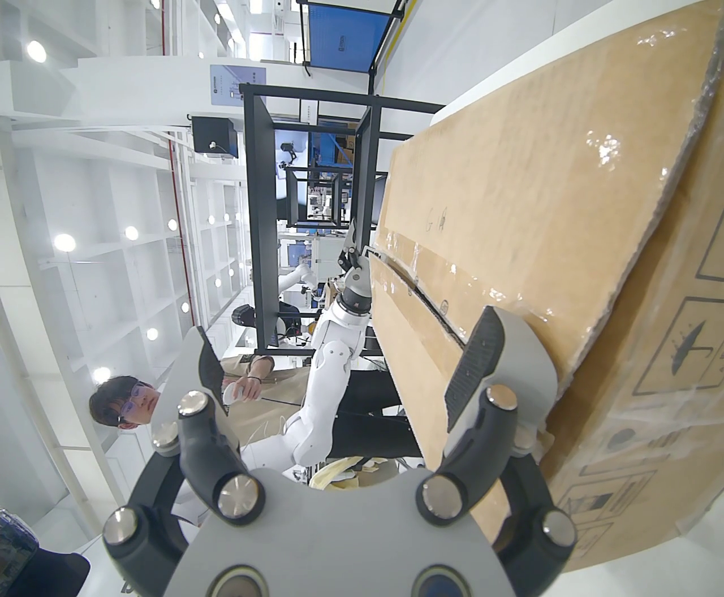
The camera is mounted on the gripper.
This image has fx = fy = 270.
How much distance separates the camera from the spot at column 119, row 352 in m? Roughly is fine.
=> 3.7
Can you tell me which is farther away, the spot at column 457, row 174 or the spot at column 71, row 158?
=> spot at column 71, row 158
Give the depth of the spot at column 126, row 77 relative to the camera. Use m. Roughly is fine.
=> 2.6
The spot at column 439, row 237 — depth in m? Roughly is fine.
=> 0.2
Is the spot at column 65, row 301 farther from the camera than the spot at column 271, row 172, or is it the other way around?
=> spot at column 65, row 301
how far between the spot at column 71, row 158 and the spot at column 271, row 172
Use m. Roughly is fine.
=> 3.9
